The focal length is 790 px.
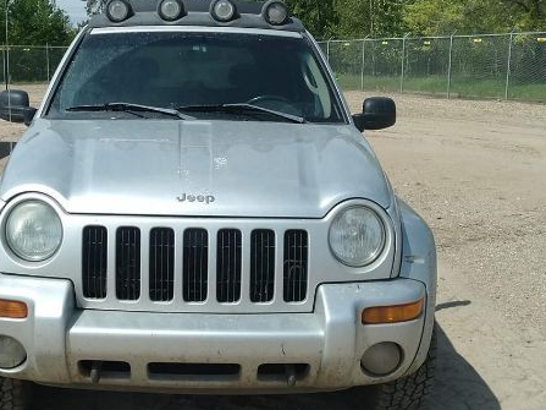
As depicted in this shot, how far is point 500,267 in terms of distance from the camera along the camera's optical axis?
6.67 m

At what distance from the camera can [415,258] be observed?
3.33 metres

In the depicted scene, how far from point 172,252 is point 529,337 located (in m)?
2.91

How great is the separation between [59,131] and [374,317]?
1.75m

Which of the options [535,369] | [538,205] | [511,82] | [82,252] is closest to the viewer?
[82,252]

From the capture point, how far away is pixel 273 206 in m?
3.10

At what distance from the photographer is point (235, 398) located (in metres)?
4.04

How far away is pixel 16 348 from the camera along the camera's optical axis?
3.03 meters

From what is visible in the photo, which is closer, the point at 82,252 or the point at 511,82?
the point at 82,252

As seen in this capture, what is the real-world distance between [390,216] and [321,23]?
5689 centimetres

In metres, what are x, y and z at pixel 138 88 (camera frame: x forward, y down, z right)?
(4.40, -0.66, -0.76)

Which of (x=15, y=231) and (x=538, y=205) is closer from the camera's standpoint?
(x=15, y=231)

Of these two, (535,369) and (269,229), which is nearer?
(269,229)

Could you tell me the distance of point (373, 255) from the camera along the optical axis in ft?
10.5

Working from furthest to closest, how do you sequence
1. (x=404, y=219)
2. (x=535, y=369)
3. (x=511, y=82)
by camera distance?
(x=511, y=82), (x=535, y=369), (x=404, y=219)

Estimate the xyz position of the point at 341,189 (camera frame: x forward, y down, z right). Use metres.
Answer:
(3.23, -0.07, 0.27)

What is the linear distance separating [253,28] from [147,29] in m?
0.65

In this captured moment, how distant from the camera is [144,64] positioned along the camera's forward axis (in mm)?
4532

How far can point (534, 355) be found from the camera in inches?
188

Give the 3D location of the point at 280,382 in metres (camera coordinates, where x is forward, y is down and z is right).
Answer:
(3.07, 0.68, 0.03)

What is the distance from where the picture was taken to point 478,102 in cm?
2720

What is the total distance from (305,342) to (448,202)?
264 inches

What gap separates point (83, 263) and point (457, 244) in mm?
5048
